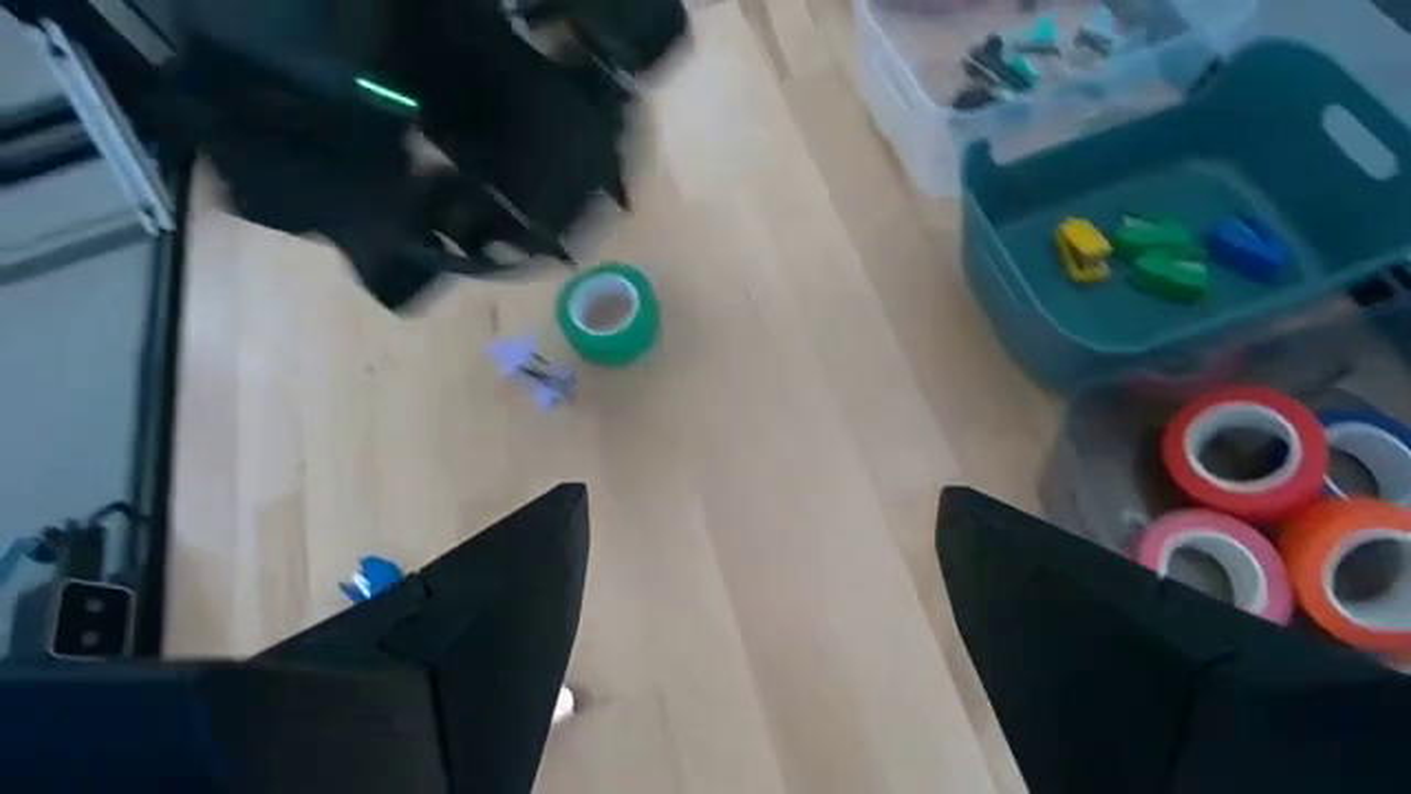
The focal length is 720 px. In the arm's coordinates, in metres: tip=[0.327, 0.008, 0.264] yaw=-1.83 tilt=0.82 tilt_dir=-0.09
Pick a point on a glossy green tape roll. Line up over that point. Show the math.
Glossy green tape roll: at (609, 309)
Going straight down, the gripper lands at: (822, 668)
Error right in the image: about -0.118 m
Error up in the image: about 0.212 m
Image right, in the arm's axes = (cos(yaw), sin(yaw)) = (cos(-1.83), sin(-1.83)) = (-0.256, -0.967)
Image up, in the arm's axes = (-sin(yaw), cos(yaw)) = (0.967, -0.256)
Move = error right * image right + error up * image up = -0.118 * (-0.256, -0.967) + 0.212 * (0.967, -0.256) = (0.235, 0.060) m
New position = tip + move = (0.327, 0.008) + (0.235, 0.060) = (0.562, 0.068) m
Length of the move = sqrt(0.235^2 + 0.060^2) = 0.243 m
Lined up before moving (within 0.02 m)? 0.243 >= 0.02, so no
